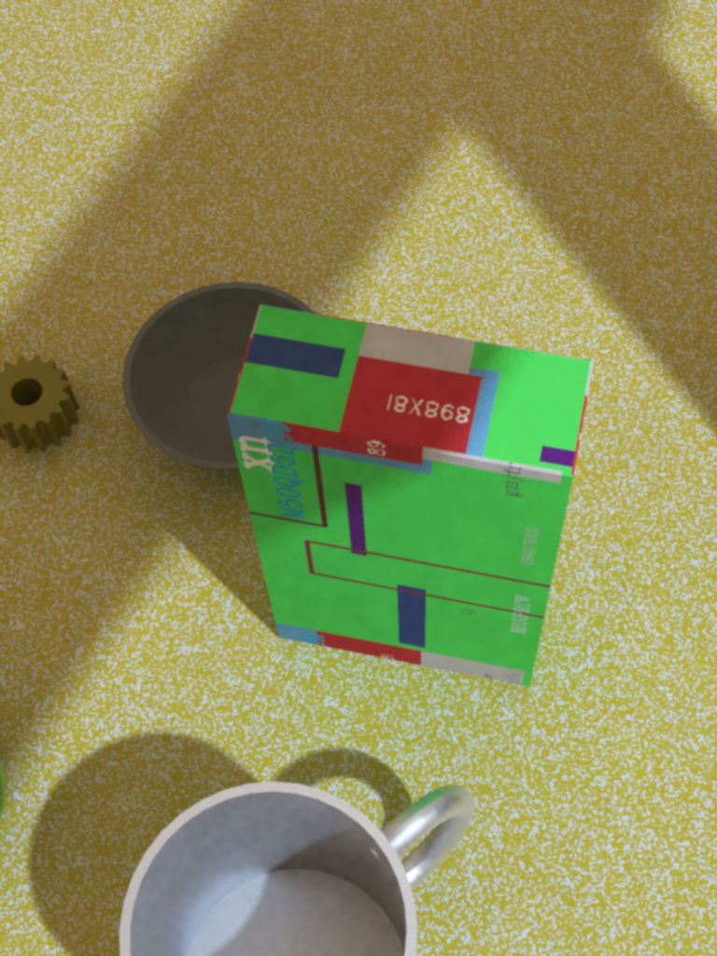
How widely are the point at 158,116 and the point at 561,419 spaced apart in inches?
14.10

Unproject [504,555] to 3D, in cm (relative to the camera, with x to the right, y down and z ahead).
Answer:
(4.6, 2.4, 47.0)

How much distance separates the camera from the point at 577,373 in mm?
428

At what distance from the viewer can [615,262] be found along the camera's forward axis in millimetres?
661

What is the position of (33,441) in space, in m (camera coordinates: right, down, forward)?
(-0.136, -0.015, 0.624)

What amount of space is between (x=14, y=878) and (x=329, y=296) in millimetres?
275

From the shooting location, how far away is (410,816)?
0.457 m

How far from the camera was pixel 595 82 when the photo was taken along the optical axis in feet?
2.319

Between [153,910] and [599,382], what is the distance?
0.295 metres

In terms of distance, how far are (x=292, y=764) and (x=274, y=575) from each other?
0.082 metres

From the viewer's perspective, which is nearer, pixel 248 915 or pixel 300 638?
pixel 248 915

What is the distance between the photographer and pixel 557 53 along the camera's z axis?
716 mm

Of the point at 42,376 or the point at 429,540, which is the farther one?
the point at 42,376

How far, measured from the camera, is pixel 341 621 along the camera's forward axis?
1.821ft

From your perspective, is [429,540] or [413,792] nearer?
[429,540]

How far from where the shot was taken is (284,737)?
569 millimetres

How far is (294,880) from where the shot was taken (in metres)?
0.541

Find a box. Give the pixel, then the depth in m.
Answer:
(407, 487), 0.443 m
